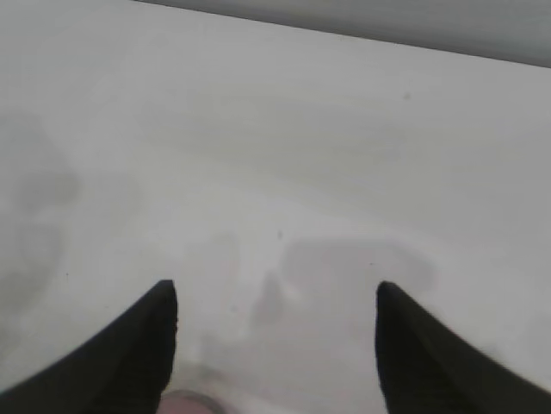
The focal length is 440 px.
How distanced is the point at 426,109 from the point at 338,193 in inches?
3.27

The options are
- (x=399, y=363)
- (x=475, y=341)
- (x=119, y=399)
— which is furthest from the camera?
(x=475, y=341)

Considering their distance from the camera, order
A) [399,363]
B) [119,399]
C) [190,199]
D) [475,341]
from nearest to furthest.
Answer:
[119,399] → [399,363] → [475,341] → [190,199]

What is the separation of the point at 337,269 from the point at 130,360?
0.199 m

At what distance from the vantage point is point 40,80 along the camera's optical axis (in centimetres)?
36.2

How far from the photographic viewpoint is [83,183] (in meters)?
0.321

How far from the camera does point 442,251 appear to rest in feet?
0.881

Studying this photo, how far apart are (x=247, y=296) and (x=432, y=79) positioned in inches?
7.59

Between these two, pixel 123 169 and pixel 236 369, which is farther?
pixel 123 169

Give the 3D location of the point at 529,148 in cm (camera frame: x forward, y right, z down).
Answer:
(28.1, 15.8, -3.1)

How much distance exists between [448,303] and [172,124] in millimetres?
221

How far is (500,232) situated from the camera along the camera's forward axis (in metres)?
0.267

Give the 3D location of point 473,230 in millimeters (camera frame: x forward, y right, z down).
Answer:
(269, 118, 20)

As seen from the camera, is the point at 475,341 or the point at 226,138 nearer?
the point at 475,341

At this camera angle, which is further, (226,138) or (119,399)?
(226,138)

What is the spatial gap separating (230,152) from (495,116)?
17.8 centimetres

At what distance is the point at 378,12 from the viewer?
34.8 cm

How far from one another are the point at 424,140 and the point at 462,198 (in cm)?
4.5

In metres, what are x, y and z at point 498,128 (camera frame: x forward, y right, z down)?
(0.287, 0.142, -0.045)

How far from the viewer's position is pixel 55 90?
355 millimetres

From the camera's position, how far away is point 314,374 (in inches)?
10.14

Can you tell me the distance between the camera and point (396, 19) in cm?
34.7

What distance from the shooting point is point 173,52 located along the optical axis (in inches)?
13.89
